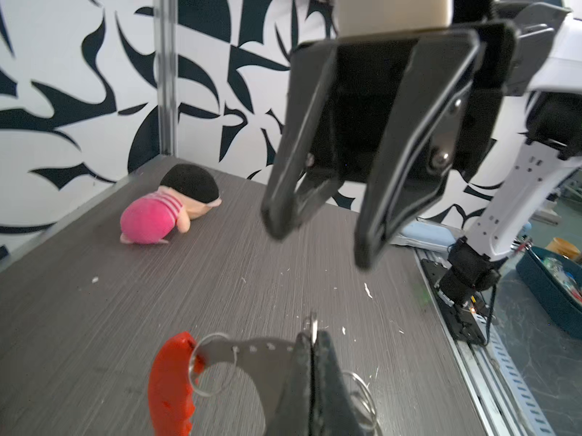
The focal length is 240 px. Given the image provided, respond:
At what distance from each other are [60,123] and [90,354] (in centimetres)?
36.0

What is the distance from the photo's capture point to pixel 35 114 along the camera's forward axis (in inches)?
15.91

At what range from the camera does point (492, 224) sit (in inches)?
15.65

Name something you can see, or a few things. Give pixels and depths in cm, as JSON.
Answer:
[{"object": "dark blue tray", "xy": [572, 298], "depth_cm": 51.2}]

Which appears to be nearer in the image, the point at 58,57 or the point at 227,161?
the point at 58,57

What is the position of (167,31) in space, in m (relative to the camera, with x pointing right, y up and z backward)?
(-0.293, 0.419, -0.596)

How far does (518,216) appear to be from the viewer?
365 mm

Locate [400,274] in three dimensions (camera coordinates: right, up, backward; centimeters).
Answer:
(25.9, -12.3, -55.6)

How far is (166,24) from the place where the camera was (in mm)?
588

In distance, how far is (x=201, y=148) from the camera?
0.760 meters

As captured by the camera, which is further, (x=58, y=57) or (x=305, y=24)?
(x=305, y=24)

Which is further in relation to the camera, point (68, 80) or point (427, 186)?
point (68, 80)

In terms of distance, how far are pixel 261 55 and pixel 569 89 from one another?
0.586 m

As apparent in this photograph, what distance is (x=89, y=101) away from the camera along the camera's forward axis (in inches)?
19.01

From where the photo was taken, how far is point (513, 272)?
26.66 inches

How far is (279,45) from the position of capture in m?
0.590

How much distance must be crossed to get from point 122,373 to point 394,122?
1.260 feet

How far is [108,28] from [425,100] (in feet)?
2.071
